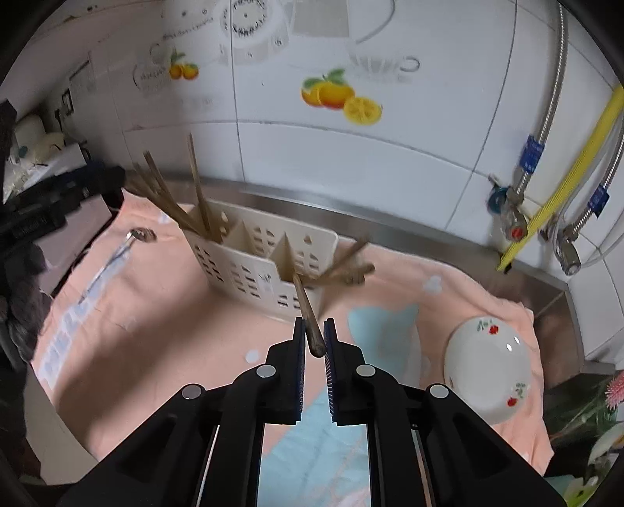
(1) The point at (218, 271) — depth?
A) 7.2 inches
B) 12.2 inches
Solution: B) 12.2 inches
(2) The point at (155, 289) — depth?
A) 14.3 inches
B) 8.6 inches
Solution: A) 14.3 inches
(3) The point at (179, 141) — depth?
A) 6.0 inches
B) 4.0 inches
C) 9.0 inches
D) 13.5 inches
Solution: D) 13.5 inches
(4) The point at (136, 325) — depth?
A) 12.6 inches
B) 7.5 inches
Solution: A) 12.6 inches
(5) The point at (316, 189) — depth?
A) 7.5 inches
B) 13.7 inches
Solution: B) 13.7 inches
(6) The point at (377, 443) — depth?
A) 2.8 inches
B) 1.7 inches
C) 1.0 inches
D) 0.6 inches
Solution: B) 1.7 inches
